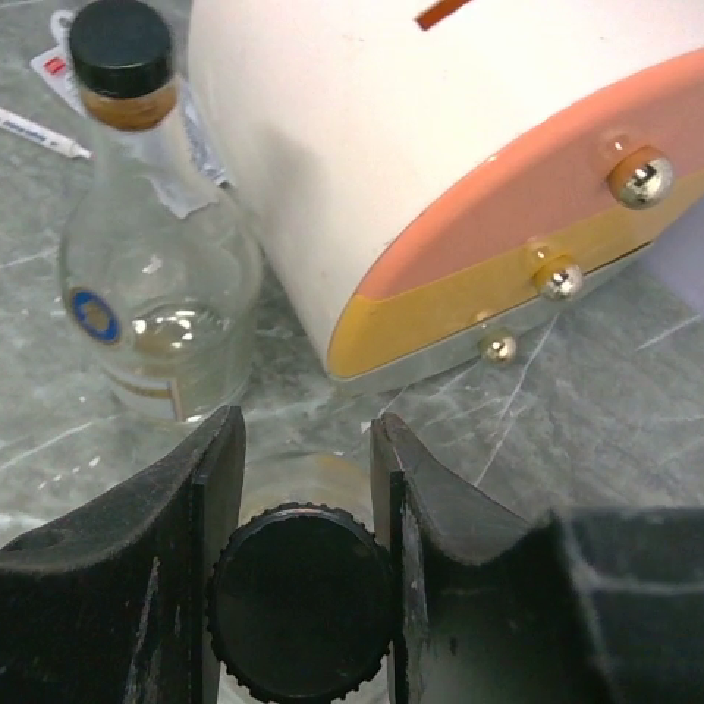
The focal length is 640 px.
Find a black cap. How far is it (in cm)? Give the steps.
Location: (119, 30)
Opposite edges: (69, 49), (172, 49)
Size in the image = 172 - 69 = 103 px
True size ≈ 2.7 cm
Depth = focal length * true size / size in the image = 640 * 2.7 / 103 = 16.8 cm
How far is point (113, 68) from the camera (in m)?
0.168
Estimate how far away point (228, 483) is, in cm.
12.3
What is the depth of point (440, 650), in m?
0.064
